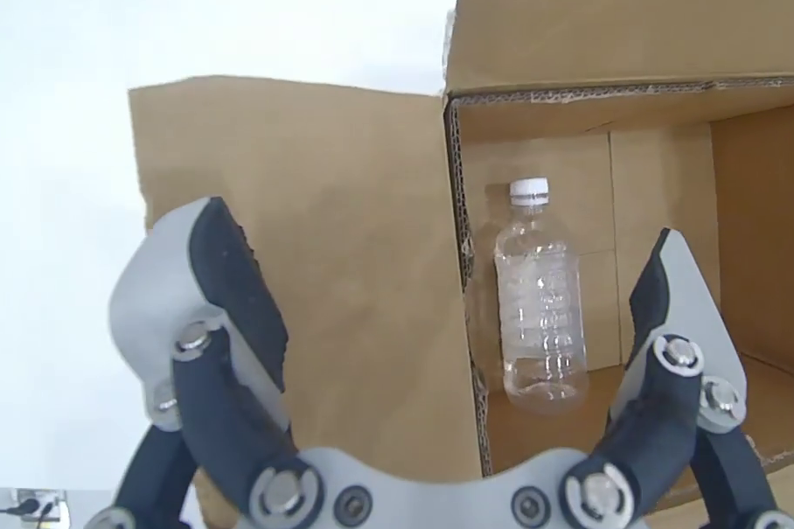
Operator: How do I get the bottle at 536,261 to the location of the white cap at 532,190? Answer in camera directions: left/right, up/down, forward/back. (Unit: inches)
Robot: left: 0.1 inches, up: 2.2 inches and back: 0.0 inches
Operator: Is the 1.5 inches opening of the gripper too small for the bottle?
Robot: yep
